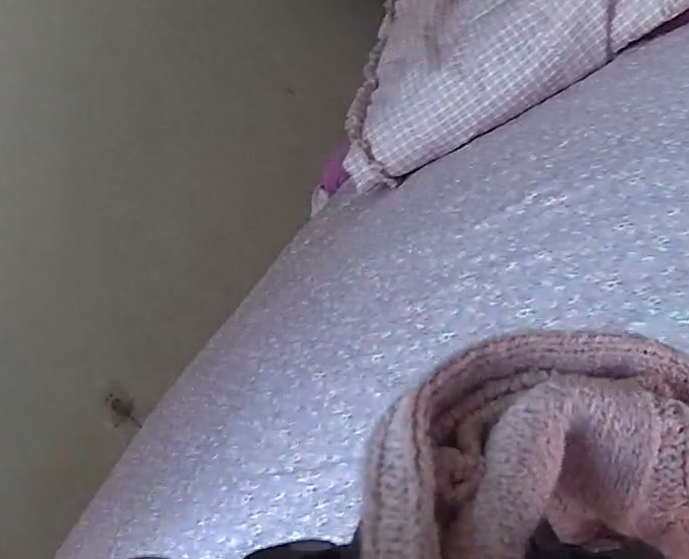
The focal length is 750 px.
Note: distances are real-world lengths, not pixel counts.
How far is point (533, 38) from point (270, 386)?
0.53 metres

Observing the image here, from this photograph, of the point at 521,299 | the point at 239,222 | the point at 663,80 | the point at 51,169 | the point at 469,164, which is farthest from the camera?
the point at 239,222

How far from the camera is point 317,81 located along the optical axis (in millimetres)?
2806

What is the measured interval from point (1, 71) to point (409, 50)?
4.318ft

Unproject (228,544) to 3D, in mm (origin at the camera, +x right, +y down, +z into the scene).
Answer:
(-88, 190, 523)

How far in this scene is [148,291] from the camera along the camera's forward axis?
2.06 m

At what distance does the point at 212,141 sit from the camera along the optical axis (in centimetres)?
236.4

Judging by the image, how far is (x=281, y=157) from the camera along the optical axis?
257.6cm

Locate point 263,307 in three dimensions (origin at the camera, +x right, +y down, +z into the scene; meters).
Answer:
(-0.104, 0.035, 0.967)

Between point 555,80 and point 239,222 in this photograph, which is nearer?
point 555,80

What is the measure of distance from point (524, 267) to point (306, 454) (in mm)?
220

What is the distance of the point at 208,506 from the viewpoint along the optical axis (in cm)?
59.7

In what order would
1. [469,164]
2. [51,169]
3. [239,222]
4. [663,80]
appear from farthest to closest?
[239,222] → [51,169] → [469,164] → [663,80]

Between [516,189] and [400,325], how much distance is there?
0.19m

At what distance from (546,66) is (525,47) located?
0.118 feet

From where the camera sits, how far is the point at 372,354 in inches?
24.71

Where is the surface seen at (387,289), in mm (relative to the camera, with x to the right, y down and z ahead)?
(41, 9, 723)

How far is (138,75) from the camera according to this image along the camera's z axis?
7.207ft

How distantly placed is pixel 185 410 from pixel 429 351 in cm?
37.5

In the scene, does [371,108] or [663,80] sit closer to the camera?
[663,80]

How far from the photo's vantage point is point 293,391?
672 millimetres

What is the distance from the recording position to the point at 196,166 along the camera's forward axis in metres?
2.29

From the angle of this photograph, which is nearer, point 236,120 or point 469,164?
point 469,164
